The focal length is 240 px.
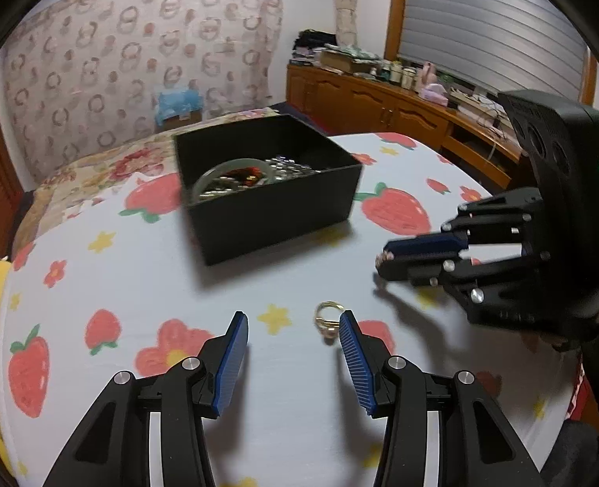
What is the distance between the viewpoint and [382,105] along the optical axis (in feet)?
4.05

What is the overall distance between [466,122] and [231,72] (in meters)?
1.72

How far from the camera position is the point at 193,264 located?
16.6cm

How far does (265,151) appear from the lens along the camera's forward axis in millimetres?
252

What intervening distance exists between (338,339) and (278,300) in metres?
0.05

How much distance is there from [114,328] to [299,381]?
0.13m

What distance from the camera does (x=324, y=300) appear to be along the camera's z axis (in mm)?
155

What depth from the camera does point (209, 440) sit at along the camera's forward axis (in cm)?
8.9

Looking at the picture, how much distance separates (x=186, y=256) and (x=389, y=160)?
0.928 feet

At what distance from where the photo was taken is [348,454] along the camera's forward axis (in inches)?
3.50

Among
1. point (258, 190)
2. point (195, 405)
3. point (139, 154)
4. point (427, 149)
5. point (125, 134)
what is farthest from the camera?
point (125, 134)

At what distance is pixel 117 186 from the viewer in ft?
2.22

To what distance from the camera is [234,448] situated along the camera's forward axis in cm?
8.7

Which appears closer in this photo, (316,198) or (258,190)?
(258,190)

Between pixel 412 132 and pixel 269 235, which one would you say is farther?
pixel 412 132

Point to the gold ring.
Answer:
(324, 323)

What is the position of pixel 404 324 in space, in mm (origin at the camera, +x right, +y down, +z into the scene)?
(71, 54, 146)

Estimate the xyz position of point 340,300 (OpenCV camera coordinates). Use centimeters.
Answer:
(2.7, 3.8, 15.6)
